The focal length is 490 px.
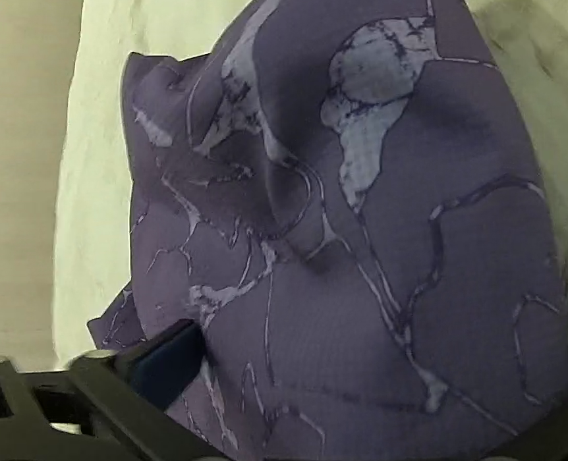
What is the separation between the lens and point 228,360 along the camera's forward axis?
0.114m

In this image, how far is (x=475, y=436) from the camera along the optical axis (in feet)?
0.255

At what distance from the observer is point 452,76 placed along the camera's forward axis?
85 millimetres

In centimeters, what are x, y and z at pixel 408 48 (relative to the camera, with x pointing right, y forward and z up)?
(2.4, 8.9, 3.6)

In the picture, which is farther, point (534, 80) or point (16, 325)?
point (16, 325)

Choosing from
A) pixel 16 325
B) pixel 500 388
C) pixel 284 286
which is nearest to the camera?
pixel 500 388

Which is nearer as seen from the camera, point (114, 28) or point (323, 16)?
point (323, 16)

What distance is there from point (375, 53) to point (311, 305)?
51 millimetres

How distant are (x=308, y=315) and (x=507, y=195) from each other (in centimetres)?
4.4

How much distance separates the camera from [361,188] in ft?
0.297

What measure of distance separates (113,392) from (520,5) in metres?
0.131

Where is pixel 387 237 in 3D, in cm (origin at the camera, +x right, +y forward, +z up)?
(1.8, 8.7, -0.1)

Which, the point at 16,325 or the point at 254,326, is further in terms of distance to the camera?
the point at 16,325

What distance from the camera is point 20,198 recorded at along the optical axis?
1.343 m

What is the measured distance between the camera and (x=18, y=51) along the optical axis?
133.6 centimetres

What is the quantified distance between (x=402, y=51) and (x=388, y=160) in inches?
0.88

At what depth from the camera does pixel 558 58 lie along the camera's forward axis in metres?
0.102

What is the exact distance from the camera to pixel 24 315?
1.333 meters

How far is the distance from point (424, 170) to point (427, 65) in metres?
0.021

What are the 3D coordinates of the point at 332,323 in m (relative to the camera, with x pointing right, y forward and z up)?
(0.009, 0.091, -0.017)

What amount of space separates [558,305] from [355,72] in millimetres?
59

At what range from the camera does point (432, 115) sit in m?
0.086

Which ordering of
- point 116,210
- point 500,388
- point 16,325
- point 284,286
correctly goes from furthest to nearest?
point 16,325
point 116,210
point 284,286
point 500,388
